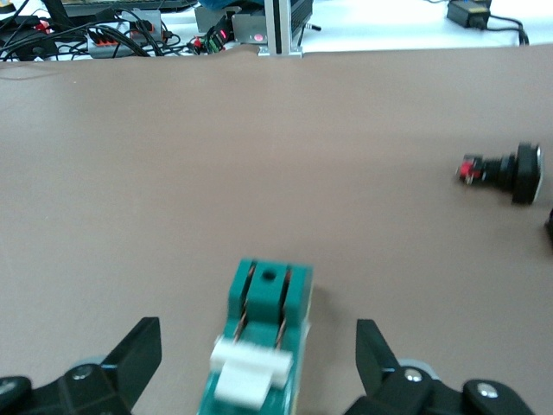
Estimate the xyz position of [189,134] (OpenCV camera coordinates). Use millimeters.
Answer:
(-113, -97, 423)

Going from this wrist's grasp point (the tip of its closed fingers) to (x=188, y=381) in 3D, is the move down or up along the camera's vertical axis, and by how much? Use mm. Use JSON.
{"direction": "down", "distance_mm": 40}

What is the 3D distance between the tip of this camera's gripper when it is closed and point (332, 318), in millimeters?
75

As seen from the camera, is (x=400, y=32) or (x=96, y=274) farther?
(x=400, y=32)

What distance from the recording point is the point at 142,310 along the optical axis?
9.36 inches

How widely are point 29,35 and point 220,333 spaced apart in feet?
2.966

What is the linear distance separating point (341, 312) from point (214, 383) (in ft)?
0.317

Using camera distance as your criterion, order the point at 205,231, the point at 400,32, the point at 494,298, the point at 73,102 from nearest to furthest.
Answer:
the point at 494,298, the point at 205,231, the point at 73,102, the point at 400,32

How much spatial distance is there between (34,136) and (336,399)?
49.5cm

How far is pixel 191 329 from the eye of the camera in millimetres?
224

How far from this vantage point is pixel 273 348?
0.178 m

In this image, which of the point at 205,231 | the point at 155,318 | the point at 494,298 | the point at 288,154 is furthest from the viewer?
the point at 288,154

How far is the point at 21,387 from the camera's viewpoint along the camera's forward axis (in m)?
0.097

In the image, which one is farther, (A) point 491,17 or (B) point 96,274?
(A) point 491,17

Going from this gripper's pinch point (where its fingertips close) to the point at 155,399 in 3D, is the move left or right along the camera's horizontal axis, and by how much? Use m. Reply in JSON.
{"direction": "left", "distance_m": 0.061}

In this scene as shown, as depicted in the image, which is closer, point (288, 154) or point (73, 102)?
point (288, 154)

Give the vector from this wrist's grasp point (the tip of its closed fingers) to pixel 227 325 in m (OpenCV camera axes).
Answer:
(-0.019, 0.003, 0.026)

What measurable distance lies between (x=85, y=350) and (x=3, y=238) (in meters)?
0.166

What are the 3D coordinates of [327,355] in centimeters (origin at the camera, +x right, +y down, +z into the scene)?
(2.9, 8.9, 20.5)

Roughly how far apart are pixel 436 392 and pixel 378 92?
448 millimetres

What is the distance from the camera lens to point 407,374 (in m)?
0.105

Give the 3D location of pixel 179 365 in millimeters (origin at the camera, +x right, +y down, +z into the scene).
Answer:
(-62, 96, 207)

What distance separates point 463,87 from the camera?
1.542 feet

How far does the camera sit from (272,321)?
7.36 inches

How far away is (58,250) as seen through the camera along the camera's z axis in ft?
0.942

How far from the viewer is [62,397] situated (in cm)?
9.6

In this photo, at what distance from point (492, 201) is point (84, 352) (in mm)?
343
